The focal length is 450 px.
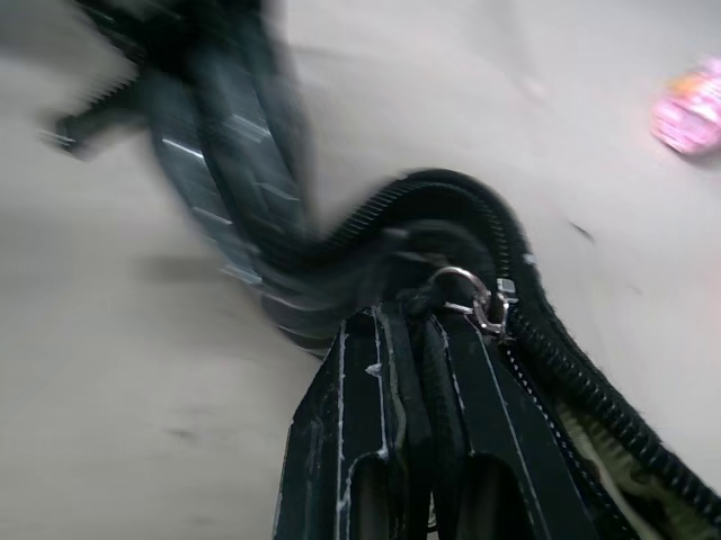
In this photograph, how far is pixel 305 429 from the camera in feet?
0.207

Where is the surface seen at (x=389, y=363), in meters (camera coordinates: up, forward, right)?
(-0.015, 0.069, 0.005)

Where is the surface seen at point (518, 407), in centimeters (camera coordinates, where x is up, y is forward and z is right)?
(-2.0, 6.3, 2.3)

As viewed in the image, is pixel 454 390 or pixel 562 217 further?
pixel 562 217

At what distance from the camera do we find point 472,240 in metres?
0.094

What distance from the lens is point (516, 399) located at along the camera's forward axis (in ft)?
0.211

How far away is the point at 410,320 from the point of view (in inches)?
3.24

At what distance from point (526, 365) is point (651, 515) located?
0.027m

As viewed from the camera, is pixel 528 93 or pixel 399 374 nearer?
pixel 399 374

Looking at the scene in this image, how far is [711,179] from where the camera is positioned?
1.105 feet

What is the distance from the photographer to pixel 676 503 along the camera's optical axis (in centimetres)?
6.1

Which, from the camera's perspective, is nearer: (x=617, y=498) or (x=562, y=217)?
(x=617, y=498)

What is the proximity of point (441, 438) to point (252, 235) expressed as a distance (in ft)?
0.211

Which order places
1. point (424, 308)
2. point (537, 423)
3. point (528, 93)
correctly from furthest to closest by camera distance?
point (528, 93) > point (424, 308) > point (537, 423)

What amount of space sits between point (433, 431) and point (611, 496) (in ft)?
0.090

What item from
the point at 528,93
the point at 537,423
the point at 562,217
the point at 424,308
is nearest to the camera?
the point at 537,423

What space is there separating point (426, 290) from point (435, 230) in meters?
0.016

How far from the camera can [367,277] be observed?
0.341ft

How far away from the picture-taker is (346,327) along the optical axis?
79mm

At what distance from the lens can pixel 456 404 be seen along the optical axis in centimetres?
6.3

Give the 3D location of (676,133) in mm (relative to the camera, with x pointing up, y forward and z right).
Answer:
(104, 328, 241)

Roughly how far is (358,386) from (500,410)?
20 mm

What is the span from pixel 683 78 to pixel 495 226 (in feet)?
1.445
